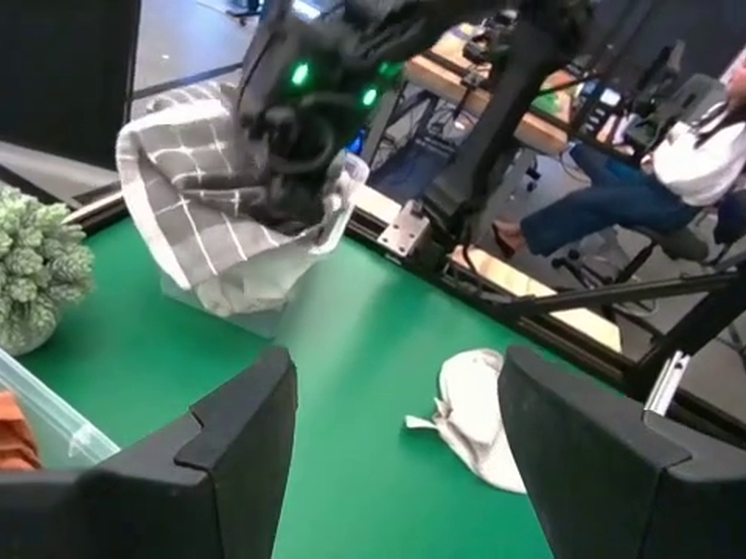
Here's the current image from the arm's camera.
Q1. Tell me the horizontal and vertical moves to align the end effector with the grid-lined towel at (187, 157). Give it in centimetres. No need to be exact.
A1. 16 to the left and 1 up

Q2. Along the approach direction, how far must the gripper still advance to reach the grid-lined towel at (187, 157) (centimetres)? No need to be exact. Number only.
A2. 38

